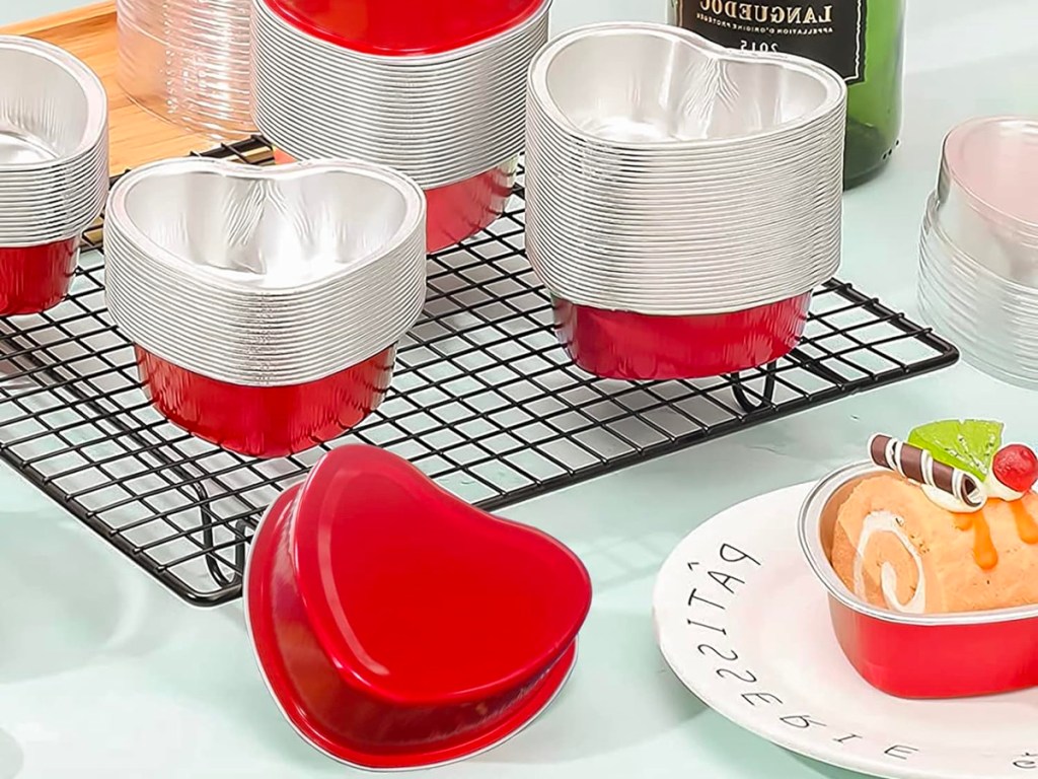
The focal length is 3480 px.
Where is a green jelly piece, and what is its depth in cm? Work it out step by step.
Pixel: (961, 443)
Opposite edges: (908, 435), (999, 447)
Apparent span = sqrt((999 - 908)^2 + (447 - 435)^2) = 92 px
Physical span: about 2.4 cm
Distance = focal length * physical span / apparent span = 3480 * 2.4 / 92 = 90.8 cm
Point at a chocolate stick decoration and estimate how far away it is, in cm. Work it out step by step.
Pixel: (924, 470)
Opposite edges: (869, 441), (983, 498)
Apparent span = sqrt((983 - 869)^2 + (498 - 441)^2) = 127 px
Physical span: about 3.3 cm
Distance = focal length * physical span / apparent span = 3480 * 3.3 / 127 = 90.4 cm
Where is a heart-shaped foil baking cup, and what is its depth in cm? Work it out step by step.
Pixel: (406, 613)
Opposite edges: (251, 548), (563, 682)
Apparent span = sqrt((563 - 251)^2 + (682 - 548)^2) = 340 px
Physical span: about 8.8 cm
Distance = focal length * physical span / apparent span = 3480 * 8.8 / 340 = 90.1 cm
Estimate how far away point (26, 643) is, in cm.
94.4
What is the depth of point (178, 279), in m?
0.933
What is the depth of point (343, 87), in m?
1.040
